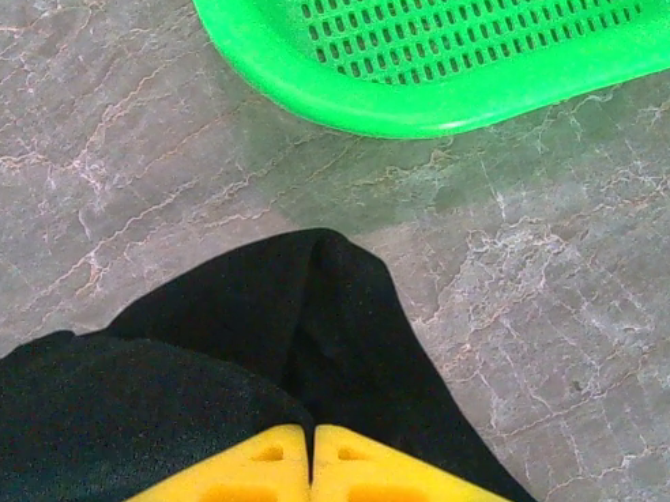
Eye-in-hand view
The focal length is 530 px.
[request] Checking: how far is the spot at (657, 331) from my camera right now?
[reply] About 25.2 centimetres from the camera.
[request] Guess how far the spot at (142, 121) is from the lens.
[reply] About 24.5 centimetres.
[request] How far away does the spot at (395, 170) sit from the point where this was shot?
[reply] The spot at (395, 170) sits about 25.2 centimetres away.
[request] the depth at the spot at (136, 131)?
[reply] The spot at (136, 131) sits about 24.4 centimetres away.
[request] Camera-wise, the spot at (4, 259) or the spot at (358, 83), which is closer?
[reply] The spot at (358, 83) is closer to the camera.
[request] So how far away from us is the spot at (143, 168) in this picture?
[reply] Maybe 24.2 centimetres.
